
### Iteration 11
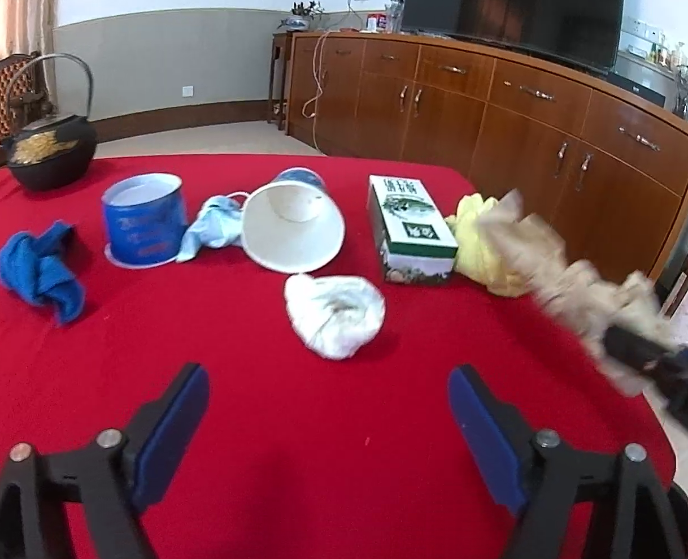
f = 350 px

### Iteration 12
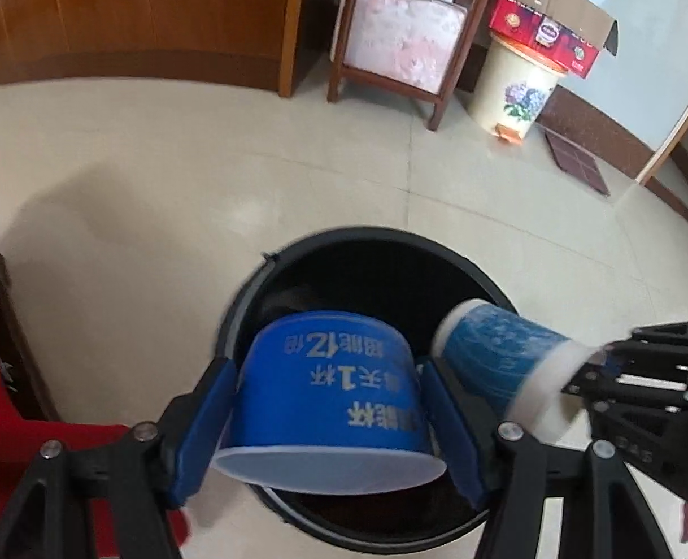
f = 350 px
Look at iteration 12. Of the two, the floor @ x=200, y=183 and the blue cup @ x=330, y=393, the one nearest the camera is the blue cup.
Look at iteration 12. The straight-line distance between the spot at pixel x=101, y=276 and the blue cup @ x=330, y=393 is 21 inches.

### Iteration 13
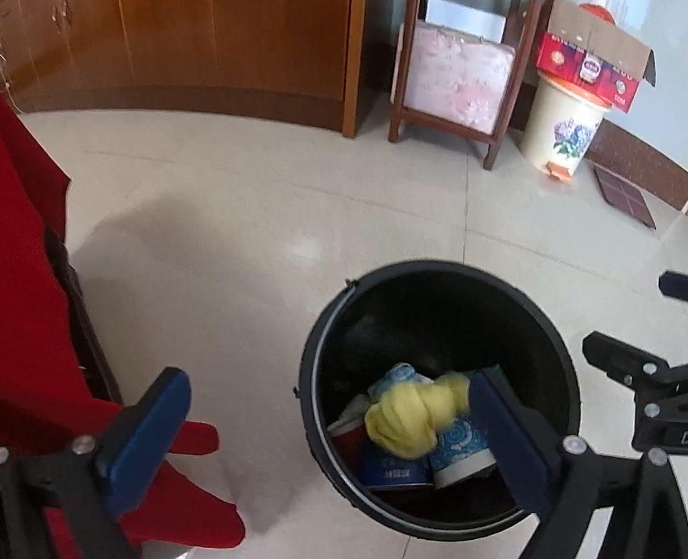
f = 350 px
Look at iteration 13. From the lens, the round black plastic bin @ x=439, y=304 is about 14 inches away.
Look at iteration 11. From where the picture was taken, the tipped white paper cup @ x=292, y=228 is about 10 inches away.
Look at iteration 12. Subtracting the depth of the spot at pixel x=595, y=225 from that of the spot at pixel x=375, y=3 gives -8 inches.
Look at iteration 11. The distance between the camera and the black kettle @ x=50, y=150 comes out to 12 inches.
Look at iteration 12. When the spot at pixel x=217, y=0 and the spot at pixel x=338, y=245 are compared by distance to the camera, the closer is the spot at pixel x=338, y=245.
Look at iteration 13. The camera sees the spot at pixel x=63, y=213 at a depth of 20 inches.
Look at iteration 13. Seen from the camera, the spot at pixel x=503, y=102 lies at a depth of 29 inches.
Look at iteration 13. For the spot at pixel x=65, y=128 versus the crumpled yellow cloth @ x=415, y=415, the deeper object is the spot at pixel x=65, y=128.
